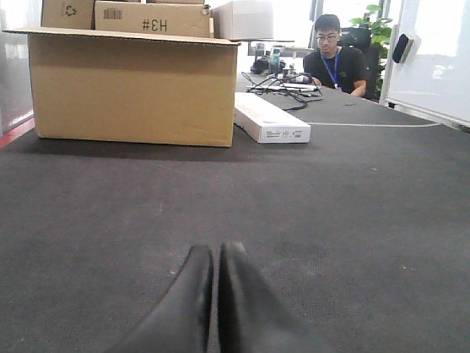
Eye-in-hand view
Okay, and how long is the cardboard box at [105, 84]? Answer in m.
0.444 metres
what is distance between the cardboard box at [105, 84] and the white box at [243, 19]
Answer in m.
0.334 metres
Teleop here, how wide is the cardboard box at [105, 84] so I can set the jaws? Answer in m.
0.248 metres
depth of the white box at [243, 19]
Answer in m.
0.841 metres
